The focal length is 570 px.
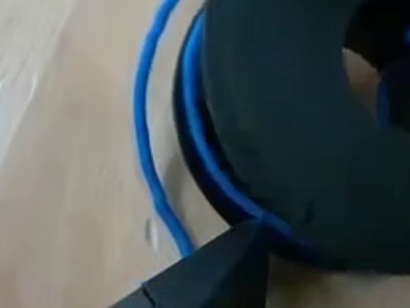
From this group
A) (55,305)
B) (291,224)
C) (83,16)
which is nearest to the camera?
(291,224)

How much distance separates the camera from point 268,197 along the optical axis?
0.08 meters

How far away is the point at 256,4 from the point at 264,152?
0.02 metres

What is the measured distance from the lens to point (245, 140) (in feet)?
0.26

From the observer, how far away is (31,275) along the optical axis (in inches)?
4.38

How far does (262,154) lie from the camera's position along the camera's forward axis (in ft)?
0.26

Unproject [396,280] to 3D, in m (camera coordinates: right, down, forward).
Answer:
(0.039, 0.026, 0.113)

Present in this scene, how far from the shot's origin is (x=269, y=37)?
0.270ft

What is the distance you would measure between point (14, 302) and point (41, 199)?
0.062 feet

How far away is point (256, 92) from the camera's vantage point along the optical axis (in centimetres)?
8.1

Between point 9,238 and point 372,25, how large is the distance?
0.08 meters

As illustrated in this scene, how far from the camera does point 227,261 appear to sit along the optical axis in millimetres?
83

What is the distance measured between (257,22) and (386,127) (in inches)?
0.96

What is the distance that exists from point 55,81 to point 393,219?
0.08m

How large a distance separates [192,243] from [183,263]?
30 millimetres

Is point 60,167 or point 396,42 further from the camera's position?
point 60,167

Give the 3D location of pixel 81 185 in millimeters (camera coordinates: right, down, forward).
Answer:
(-23, 6, 117)

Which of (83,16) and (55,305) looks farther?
(83,16)

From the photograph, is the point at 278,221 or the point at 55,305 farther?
the point at 55,305

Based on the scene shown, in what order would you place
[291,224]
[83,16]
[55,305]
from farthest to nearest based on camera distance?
1. [83,16]
2. [55,305]
3. [291,224]

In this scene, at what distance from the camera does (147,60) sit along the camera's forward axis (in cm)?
12.5

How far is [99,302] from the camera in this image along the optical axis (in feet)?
0.36

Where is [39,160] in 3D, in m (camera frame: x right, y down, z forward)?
(-0.031, 0.001, 0.119)
